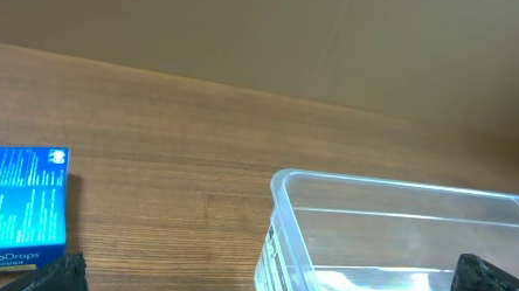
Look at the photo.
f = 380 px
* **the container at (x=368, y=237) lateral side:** Right.
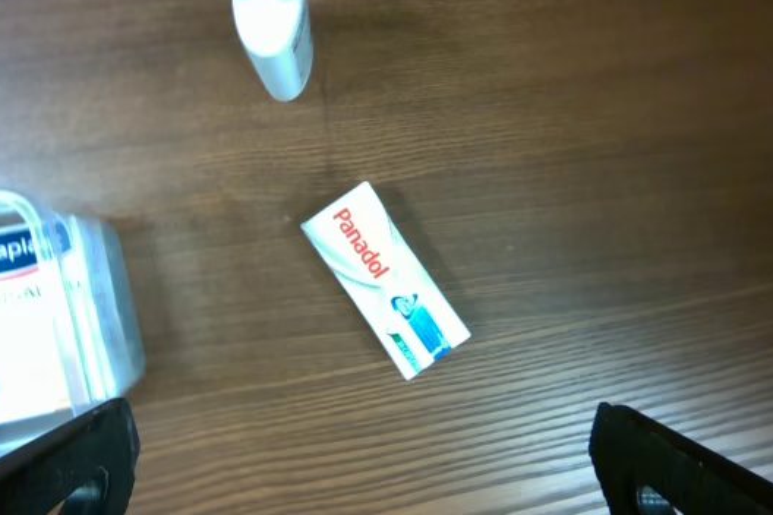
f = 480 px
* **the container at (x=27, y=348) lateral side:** Left.
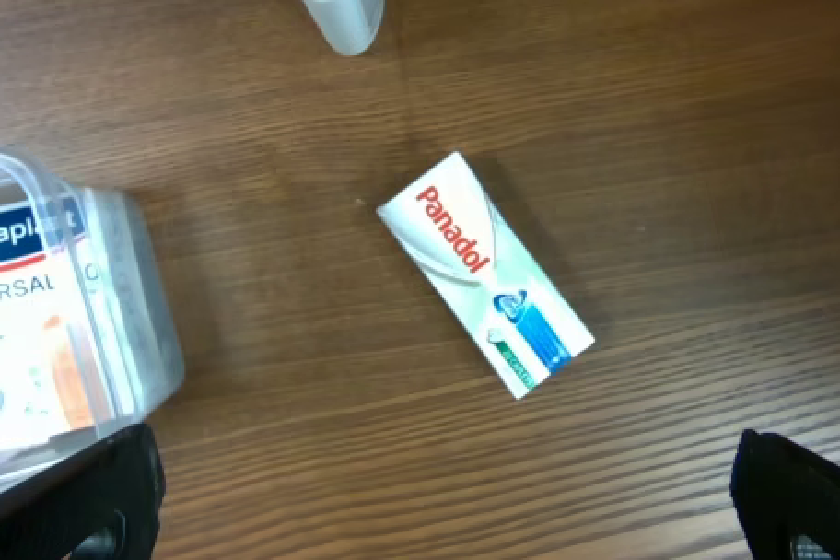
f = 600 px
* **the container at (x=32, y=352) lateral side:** Left.
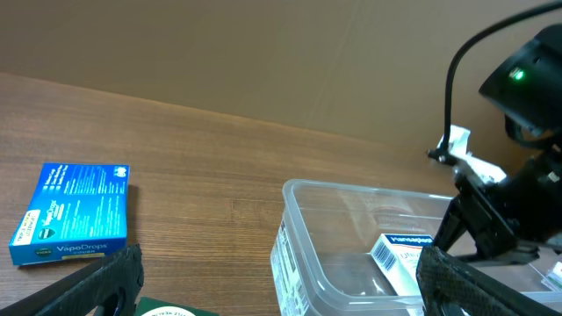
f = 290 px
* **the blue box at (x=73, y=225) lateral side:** Left.
